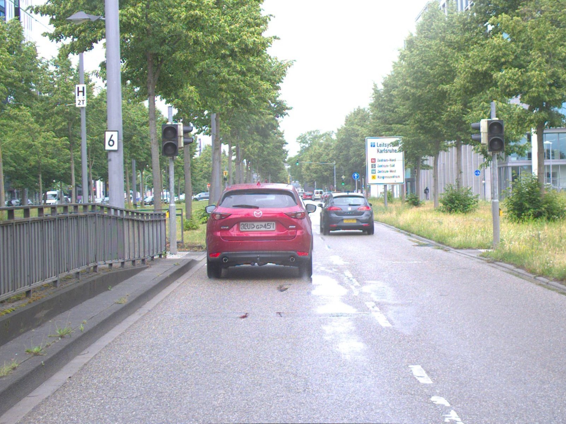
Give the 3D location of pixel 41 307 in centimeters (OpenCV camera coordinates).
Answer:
(-240, 94, 1208)

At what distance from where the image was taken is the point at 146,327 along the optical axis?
1334 centimetres

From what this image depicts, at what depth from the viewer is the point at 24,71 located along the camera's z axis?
5244 cm

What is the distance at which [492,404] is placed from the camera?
8807mm

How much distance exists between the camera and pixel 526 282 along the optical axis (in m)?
19.5

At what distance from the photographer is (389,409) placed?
8.53 meters

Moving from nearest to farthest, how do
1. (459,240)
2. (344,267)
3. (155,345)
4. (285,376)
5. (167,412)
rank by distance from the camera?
(167,412)
(285,376)
(155,345)
(344,267)
(459,240)

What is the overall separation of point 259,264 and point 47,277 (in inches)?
290

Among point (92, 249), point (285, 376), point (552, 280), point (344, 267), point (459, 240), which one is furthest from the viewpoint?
point (459, 240)

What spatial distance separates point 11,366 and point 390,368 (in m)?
3.19

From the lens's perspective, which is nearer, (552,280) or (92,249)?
(92,249)

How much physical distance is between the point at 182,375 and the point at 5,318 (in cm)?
181

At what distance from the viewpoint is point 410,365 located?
10.6 metres

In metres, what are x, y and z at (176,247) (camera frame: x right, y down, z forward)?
(-2.31, 0.77, 26.29)

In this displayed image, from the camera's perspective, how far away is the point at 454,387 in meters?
9.39

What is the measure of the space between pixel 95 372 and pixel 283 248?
9.78 m

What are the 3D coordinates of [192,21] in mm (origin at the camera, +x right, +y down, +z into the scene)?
(-2182, -4545, 29119)

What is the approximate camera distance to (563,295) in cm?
1735

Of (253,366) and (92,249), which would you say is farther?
(92,249)

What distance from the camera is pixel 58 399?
8.94 m

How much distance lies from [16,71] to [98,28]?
923 inches

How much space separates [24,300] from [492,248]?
1955 centimetres

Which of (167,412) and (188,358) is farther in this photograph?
(188,358)
